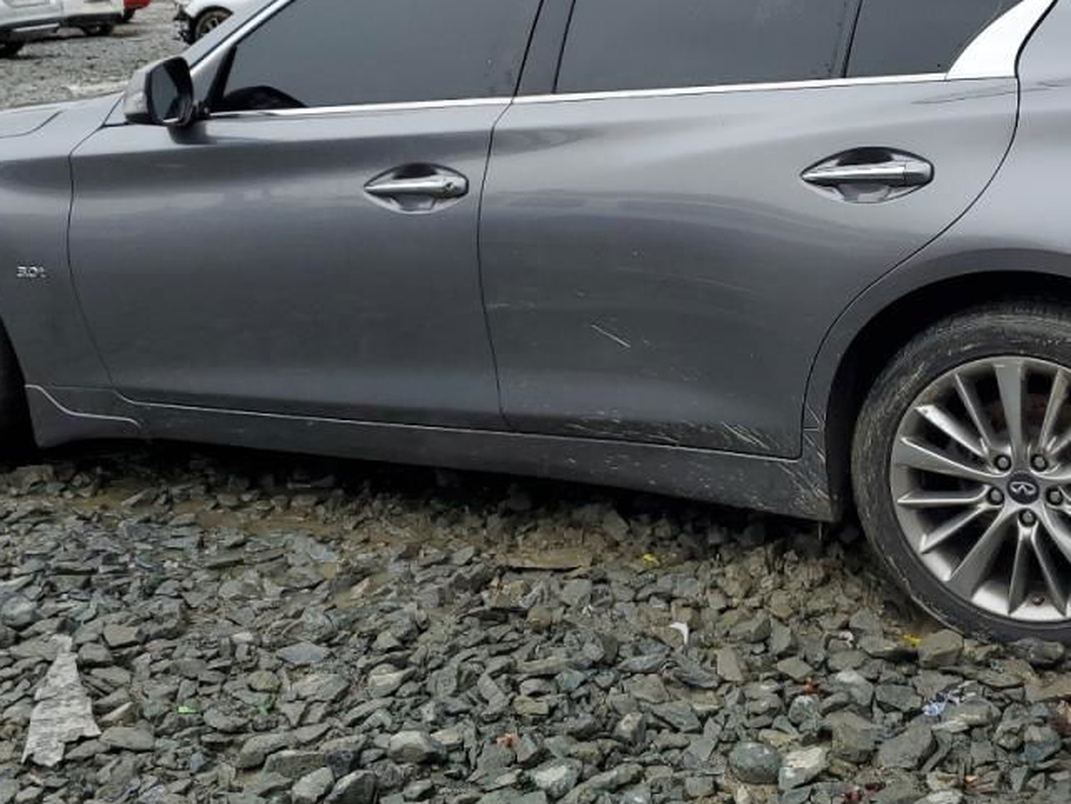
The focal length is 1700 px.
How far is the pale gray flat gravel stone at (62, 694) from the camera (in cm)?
342.2
